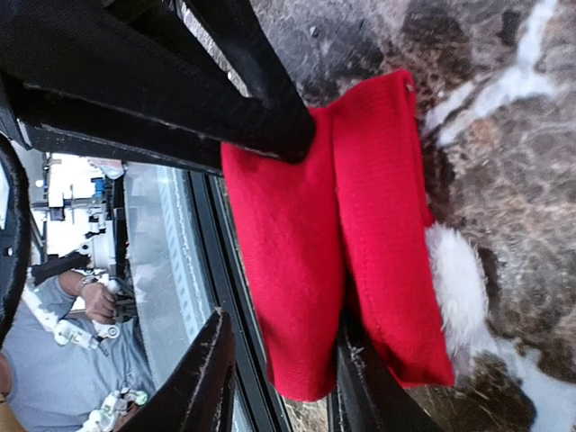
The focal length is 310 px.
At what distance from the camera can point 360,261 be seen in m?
0.068

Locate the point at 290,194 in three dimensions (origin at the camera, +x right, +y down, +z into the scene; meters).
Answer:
(0.003, -0.005, 0.074)

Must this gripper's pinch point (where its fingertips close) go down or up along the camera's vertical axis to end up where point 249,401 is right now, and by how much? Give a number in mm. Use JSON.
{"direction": "down", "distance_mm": 75}

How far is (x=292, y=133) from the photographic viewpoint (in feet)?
0.251

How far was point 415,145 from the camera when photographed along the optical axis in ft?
0.205

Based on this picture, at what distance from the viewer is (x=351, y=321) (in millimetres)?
70

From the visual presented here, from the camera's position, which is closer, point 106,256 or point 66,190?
point 106,256

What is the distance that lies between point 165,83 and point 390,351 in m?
0.076

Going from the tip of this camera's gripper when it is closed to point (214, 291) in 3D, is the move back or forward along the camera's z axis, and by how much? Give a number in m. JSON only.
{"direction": "forward", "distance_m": 0.106}

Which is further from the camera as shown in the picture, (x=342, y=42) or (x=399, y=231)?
(x=342, y=42)

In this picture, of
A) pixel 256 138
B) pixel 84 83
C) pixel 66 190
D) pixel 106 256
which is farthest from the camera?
pixel 66 190

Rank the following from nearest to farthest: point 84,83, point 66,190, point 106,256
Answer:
1. point 84,83
2. point 106,256
3. point 66,190

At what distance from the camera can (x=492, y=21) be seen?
4.5cm

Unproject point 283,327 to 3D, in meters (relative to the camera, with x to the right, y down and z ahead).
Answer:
(0.001, 0.026, 0.071)

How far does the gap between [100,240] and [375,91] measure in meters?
0.974

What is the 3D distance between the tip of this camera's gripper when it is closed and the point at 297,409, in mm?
62

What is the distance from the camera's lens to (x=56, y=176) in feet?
7.947

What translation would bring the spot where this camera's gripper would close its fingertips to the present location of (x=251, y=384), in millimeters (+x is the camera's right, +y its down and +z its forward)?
(-16, 60, 68)

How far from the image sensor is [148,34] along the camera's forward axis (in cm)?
8.0

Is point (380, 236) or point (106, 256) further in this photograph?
point (106, 256)

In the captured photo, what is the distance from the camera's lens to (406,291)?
0.061 m

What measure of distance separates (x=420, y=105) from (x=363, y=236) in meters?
0.034

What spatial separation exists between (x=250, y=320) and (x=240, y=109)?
0.107 m

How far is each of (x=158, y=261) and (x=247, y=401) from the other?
20.2 centimetres

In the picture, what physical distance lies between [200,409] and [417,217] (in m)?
0.058

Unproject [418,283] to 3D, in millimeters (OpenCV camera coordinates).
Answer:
(30, 14, 60)

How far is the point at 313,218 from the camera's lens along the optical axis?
0.241 feet
